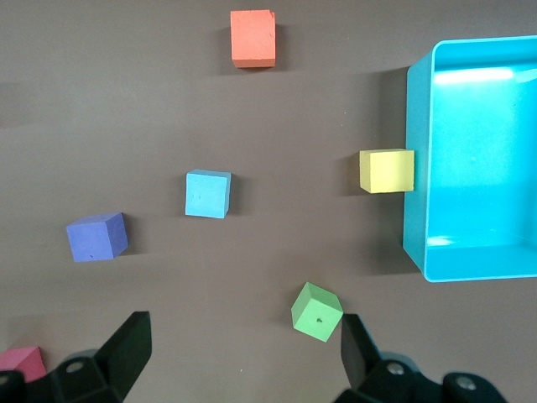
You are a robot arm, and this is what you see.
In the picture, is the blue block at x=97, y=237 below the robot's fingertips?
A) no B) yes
A) no
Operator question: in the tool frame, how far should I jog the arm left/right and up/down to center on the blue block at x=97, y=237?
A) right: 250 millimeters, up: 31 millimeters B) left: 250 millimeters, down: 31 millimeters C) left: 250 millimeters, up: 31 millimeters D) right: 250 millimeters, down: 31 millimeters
B) left: 250 millimeters, down: 31 millimeters
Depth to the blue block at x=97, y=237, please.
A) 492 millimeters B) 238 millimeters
A) 492 millimeters
